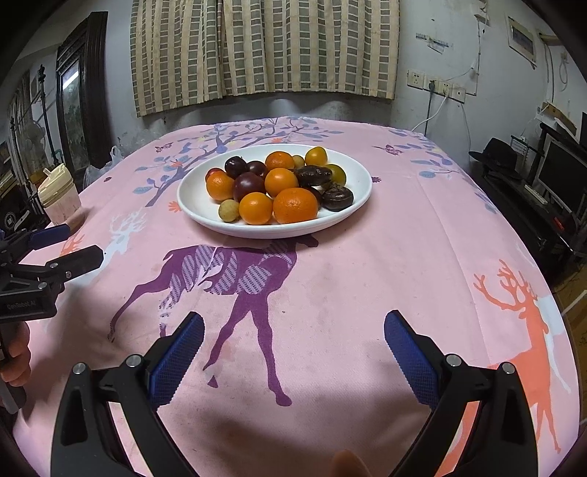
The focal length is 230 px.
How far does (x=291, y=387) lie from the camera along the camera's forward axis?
126 millimetres

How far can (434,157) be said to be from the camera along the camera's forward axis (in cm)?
40.0

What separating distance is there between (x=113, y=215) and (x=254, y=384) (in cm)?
35.6

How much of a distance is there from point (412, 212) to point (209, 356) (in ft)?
0.893

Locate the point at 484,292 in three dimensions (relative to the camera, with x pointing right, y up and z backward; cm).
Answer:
(18.5, -4.2, -16.0)

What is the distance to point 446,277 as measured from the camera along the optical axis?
0.182m

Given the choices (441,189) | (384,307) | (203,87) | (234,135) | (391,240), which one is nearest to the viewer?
(384,307)

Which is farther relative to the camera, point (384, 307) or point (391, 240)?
point (391, 240)

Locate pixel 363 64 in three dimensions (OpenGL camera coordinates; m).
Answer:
(0.293, 0.801, -0.694)

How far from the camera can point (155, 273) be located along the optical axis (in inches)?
7.92

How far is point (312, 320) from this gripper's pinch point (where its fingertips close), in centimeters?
4.0

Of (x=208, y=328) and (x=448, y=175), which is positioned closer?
(x=208, y=328)

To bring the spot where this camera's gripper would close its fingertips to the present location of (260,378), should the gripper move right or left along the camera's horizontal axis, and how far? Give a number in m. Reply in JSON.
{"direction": "left", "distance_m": 0.024}

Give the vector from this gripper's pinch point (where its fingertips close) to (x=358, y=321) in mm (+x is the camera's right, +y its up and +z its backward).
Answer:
(47, -17, -31)

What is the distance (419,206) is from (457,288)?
0.455ft

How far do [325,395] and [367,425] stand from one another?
0.035m

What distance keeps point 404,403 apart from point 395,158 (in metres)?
0.433

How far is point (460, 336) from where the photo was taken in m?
0.136

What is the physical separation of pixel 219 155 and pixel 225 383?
13.46 inches

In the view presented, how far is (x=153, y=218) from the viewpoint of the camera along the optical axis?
0.271 metres

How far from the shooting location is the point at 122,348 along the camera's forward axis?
0.137 meters

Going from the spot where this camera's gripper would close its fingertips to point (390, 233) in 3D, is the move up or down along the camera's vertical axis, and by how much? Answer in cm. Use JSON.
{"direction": "up", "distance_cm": 5.5}

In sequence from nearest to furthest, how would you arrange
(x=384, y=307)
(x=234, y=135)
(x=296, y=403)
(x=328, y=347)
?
(x=296, y=403), (x=328, y=347), (x=384, y=307), (x=234, y=135)

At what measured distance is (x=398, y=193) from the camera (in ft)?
0.970

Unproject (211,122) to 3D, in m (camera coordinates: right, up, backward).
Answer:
(-0.462, 0.711, -1.053)

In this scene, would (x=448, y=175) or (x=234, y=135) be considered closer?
(x=448, y=175)

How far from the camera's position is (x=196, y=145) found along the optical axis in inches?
19.62
